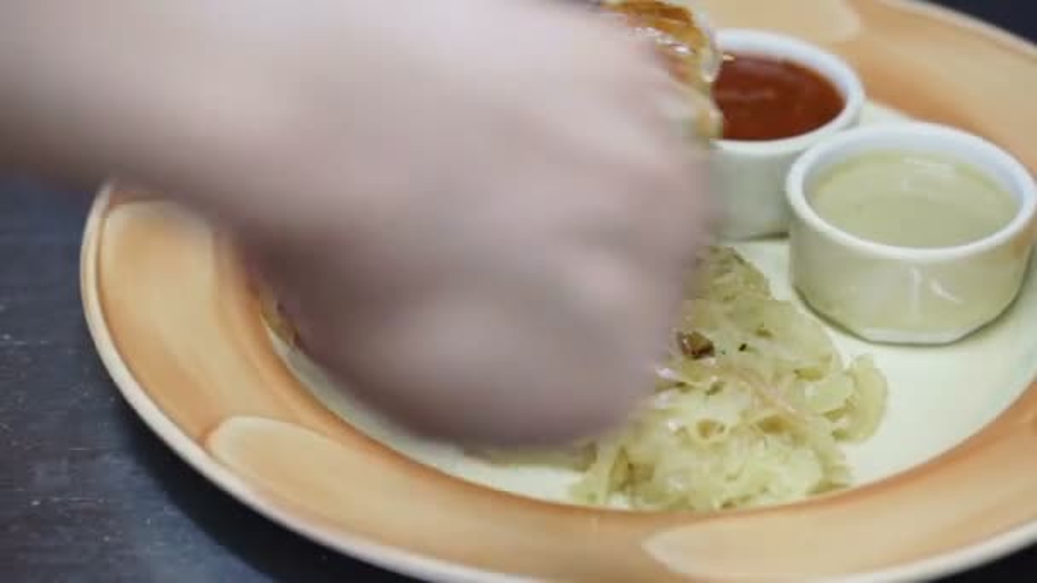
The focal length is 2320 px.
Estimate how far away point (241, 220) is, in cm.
38.4
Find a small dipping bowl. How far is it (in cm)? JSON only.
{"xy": [916, 268], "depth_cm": 58.7}
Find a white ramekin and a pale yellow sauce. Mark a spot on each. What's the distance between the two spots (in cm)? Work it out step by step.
White ramekin: pixel (775, 157), depth ≈ 63.3 cm
Pale yellow sauce: pixel (911, 200), depth ≈ 62.1 cm
Offset across the image ≈ 3.7 cm
Depth offset = 63.3 - 62.1 = 1.2 cm
Total distance = sqrt(offset across the image^2 + depth offset^2) = sqrt(3.7^2 + 1.2^2) = 3.9 cm
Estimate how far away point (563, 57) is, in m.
0.389
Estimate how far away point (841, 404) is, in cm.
56.7
